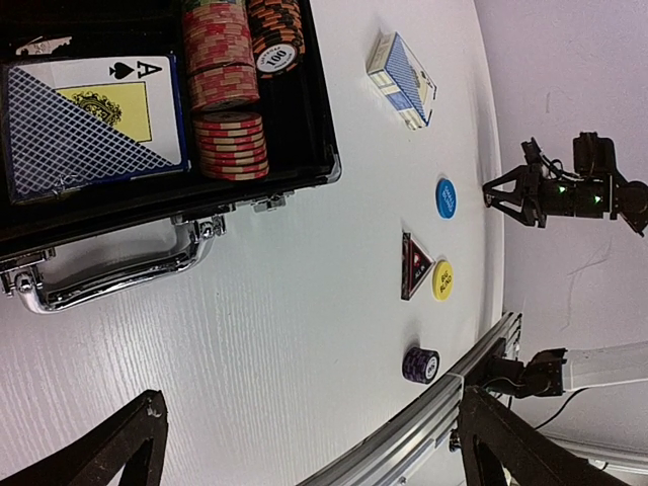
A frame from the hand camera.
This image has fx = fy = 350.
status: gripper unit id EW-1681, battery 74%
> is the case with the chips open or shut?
open
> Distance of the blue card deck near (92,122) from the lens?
5.1 in
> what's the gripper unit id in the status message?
EW-1681
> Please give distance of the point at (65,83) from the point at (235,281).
6.1 in
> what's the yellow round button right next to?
it's right next to the dark triangular marker.
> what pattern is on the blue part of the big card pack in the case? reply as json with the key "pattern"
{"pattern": "crisscross lattice"}
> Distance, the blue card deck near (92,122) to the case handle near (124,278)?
3.2 in
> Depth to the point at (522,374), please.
18.2 in
